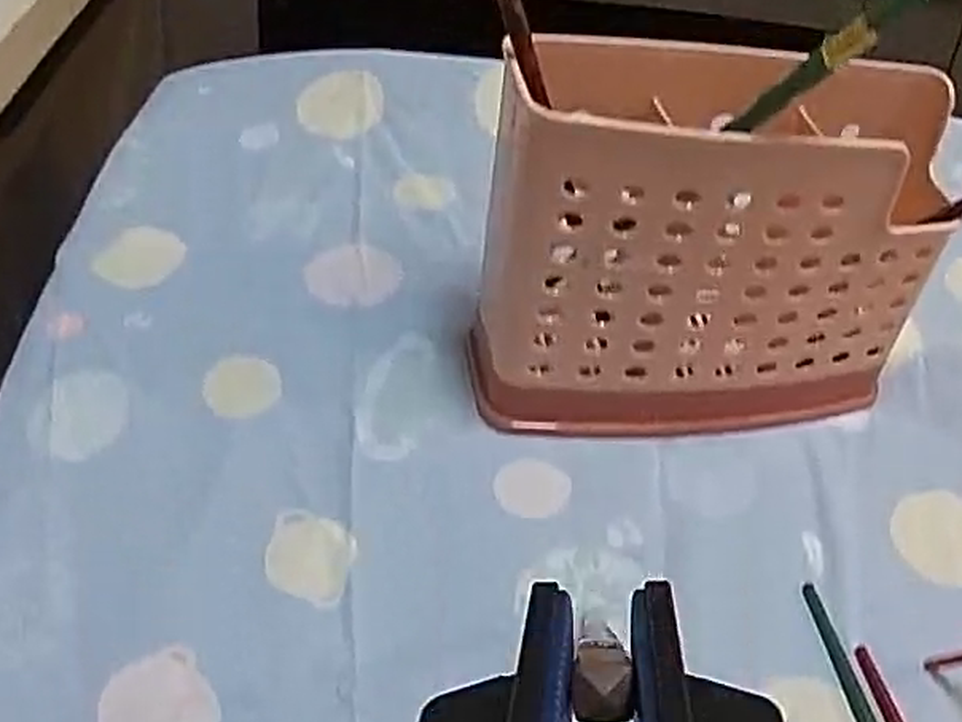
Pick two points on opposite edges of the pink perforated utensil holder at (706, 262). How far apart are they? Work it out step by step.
Real size ~ 15.7 cm
Edge pixels: (700, 430), (726, 47)
Apparent size = sqrt((726 - 700)**2 + (430 - 47)**2) = 384 px
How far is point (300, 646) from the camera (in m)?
0.306
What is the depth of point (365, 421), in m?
0.383
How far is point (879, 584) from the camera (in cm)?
36.7
